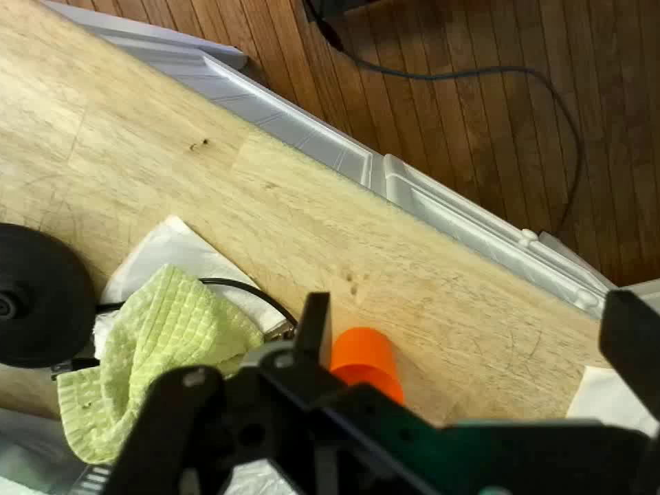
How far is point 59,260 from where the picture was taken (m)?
From the viewpoint of this photo, point 59,260 is 0.486 m away.

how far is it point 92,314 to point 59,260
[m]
The distance separating point 92,314 and point 59,260 is roughly 0.058 m.

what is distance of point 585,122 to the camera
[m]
The photo places point 585,122 at a depth of 1.357 m.

